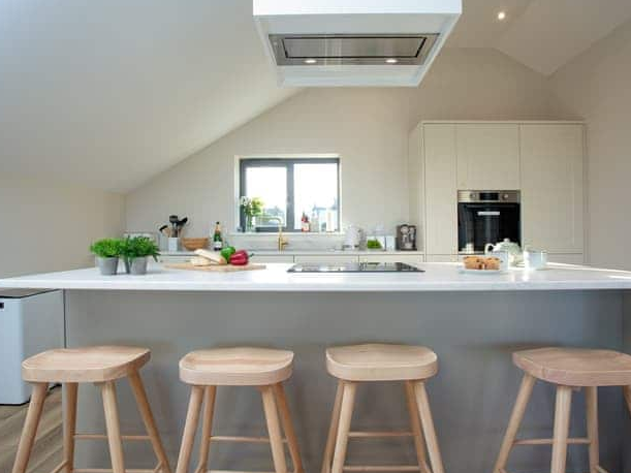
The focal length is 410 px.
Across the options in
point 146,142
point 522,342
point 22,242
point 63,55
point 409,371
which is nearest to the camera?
point 409,371

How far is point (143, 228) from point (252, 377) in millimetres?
3551

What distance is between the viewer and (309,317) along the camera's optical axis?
165 cm

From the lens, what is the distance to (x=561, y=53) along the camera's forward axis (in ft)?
12.3

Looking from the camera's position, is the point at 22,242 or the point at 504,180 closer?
the point at 22,242

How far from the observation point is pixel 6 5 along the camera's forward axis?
5.83 ft

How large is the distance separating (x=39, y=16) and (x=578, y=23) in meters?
3.78

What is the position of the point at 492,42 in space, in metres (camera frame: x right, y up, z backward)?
(1.76, 1.93, -4.07)

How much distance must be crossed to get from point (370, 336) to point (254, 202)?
2.92 m

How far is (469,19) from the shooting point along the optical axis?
144 inches

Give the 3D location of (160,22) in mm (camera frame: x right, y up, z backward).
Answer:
(-876, 1212, -2319)

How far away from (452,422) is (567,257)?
8.80ft

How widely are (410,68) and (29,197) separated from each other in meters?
2.79

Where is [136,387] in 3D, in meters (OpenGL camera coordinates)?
(-0.62, -0.52, -1.42)

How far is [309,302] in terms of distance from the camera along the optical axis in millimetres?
1650

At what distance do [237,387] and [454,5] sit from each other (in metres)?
1.66

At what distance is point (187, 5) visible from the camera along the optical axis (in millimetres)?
2313

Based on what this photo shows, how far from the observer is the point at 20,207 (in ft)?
9.57

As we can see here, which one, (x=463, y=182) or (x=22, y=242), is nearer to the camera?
(x=22, y=242)

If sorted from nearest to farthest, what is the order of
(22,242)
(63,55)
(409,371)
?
(409,371) → (63,55) → (22,242)

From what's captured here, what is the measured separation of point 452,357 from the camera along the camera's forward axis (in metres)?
1.63

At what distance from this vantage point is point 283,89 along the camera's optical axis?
401 centimetres

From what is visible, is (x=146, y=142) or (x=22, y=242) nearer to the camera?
(x=22, y=242)
